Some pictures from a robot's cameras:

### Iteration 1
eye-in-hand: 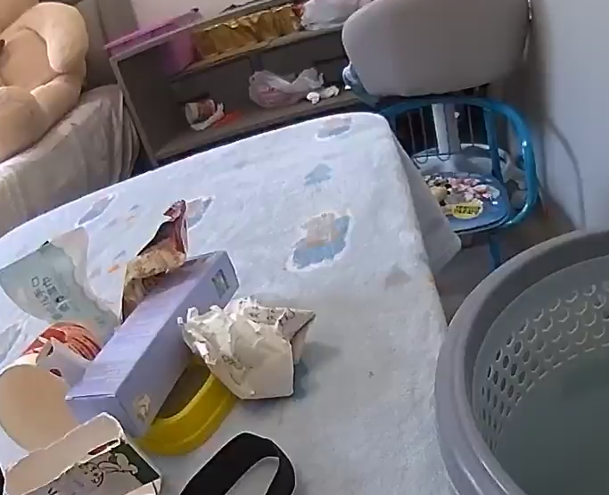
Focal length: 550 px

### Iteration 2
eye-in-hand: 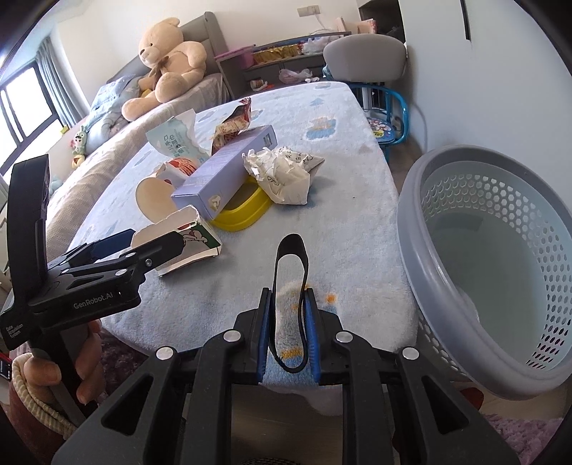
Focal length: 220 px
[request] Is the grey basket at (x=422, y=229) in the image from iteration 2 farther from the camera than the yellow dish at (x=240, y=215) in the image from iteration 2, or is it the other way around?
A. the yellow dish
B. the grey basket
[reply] A
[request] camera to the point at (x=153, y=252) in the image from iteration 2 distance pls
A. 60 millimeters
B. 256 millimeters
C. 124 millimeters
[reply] C

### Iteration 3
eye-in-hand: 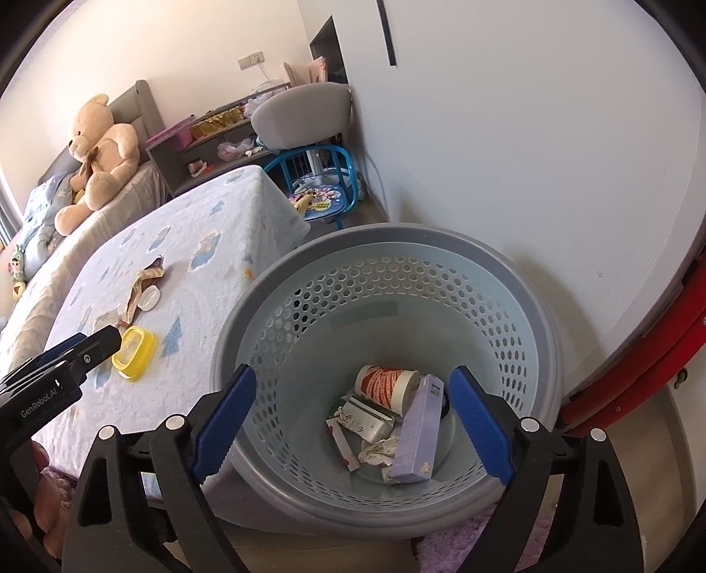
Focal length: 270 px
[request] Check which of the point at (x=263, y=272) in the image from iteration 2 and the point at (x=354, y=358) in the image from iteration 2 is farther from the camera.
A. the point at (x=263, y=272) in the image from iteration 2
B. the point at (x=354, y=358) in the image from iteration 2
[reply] A
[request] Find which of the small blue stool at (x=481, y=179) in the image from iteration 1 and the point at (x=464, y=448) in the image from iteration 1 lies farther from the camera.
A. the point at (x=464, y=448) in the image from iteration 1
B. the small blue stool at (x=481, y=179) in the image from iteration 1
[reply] B
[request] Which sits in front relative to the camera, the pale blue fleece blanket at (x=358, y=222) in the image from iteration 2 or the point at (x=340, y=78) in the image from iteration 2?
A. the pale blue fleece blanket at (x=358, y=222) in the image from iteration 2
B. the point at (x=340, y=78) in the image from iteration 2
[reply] A
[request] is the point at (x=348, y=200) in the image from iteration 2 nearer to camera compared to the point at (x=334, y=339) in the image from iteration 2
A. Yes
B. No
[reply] B
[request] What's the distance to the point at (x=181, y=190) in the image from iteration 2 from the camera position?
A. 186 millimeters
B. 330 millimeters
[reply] A
